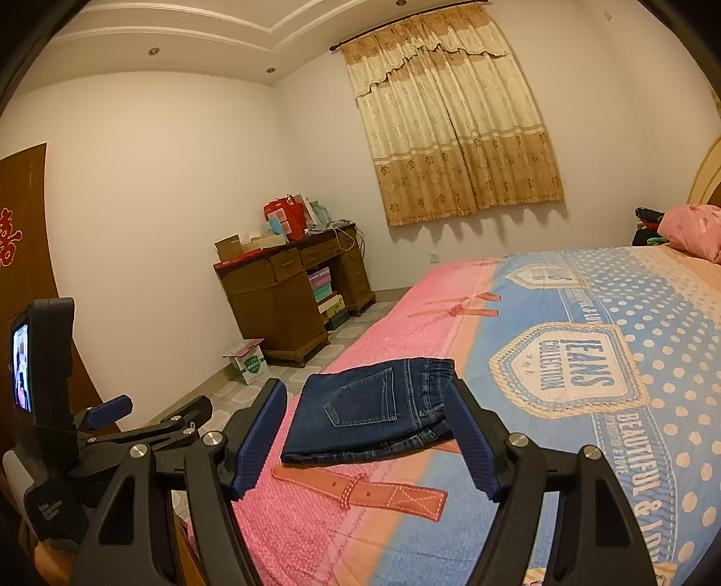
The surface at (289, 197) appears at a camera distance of 2.18 metres.
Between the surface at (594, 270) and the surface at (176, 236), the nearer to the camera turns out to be the surface at (594, 270).
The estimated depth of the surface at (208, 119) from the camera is 1.59 metres.
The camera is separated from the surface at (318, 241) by 1.97 metres.
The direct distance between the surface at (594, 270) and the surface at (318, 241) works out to 1.74 metres.
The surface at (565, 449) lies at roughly 0.28 metres from the camera.
